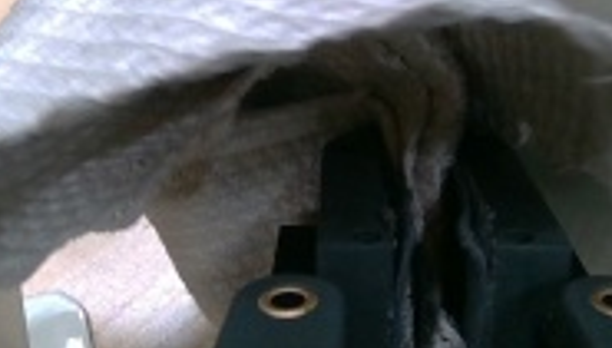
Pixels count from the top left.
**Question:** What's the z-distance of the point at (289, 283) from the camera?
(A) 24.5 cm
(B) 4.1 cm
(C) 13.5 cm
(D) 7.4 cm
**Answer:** (D)

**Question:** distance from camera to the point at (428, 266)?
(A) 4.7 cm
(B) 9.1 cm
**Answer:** (B)

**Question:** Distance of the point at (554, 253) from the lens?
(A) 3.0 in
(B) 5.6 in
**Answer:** (A)

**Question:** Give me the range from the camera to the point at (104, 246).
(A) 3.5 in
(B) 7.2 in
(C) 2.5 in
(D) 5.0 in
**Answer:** (B)

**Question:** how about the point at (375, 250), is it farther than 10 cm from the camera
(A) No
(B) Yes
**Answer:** (A)

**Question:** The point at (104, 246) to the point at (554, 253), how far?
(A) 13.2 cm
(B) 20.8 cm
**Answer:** (A)

